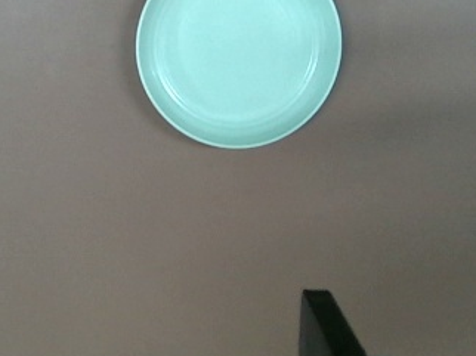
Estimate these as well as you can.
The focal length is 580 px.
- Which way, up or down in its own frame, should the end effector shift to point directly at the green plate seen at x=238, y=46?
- up
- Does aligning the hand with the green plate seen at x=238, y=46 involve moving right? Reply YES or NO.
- YES
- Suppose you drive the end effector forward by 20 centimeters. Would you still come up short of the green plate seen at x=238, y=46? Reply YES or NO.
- YES
